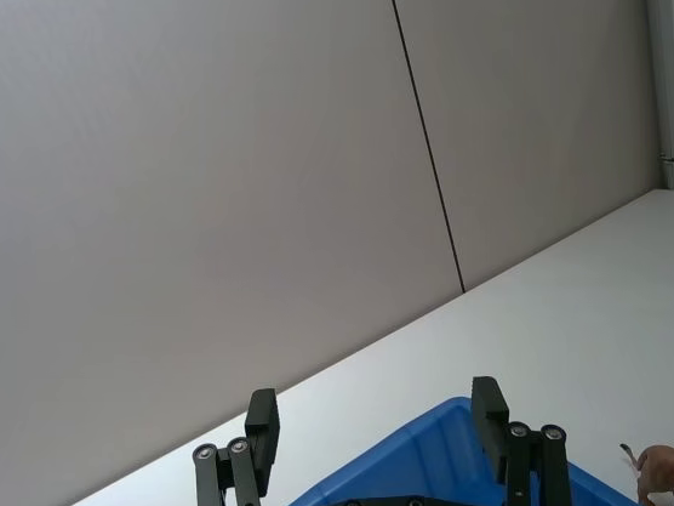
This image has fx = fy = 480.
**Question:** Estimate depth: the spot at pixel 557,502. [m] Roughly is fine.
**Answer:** Close to 0.13 m.

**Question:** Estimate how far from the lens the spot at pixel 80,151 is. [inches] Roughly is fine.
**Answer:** The depth is 17 in.

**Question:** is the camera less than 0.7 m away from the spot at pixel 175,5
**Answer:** yes

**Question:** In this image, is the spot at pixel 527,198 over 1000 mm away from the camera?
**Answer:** no

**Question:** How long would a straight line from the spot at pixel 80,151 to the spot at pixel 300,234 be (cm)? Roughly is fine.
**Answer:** Around 23 cm.

